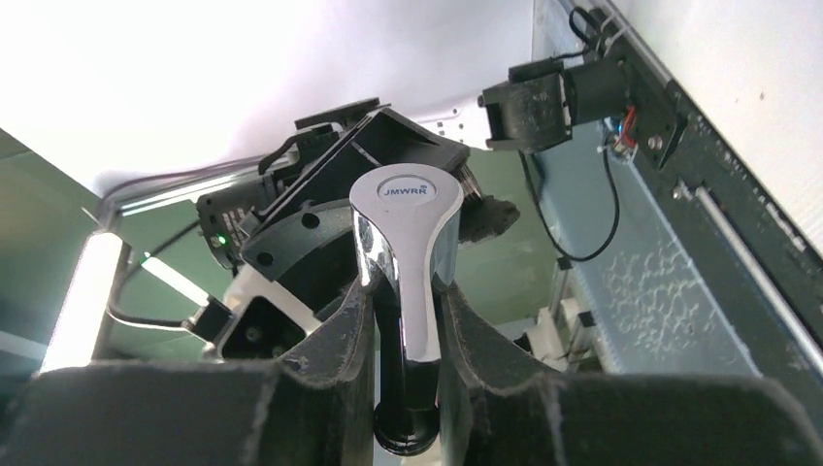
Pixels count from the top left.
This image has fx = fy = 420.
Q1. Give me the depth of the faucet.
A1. Approximately 0.104 m.

